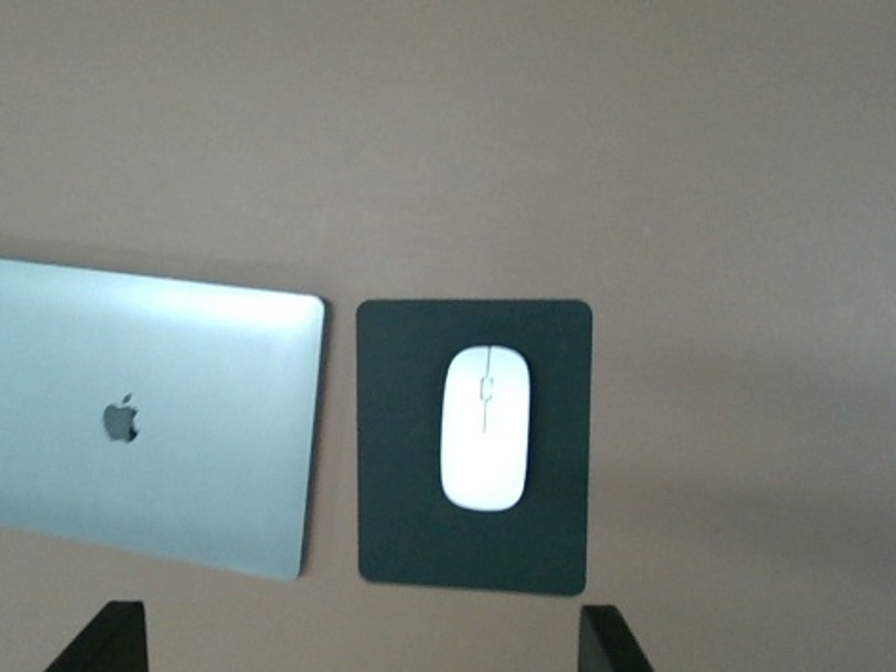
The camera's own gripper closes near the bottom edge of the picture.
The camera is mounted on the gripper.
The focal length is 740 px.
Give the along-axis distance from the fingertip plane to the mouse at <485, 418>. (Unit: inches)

13.3 inches.

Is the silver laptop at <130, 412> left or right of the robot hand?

left

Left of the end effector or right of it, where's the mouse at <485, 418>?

Right, that's it.

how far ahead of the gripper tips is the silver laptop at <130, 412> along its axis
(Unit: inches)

It's 15.5 inches.

